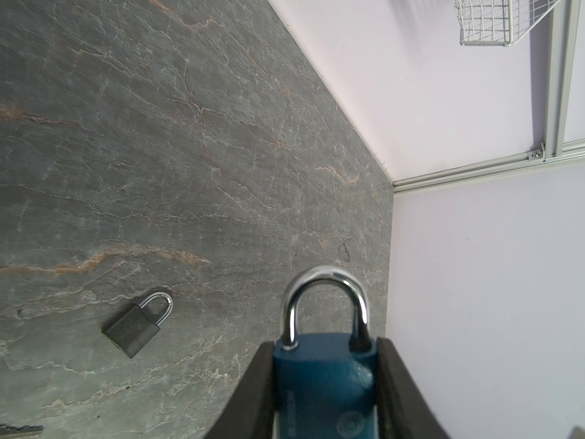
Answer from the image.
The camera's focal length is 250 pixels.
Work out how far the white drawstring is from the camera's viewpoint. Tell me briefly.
The camera can't see the white drawstring from here.
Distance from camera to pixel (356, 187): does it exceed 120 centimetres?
no
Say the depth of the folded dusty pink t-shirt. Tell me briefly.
This image doesn't seem to have a folded dusty pink t-shirt in it.
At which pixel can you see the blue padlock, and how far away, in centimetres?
(323, 379), 7.8 centimetres
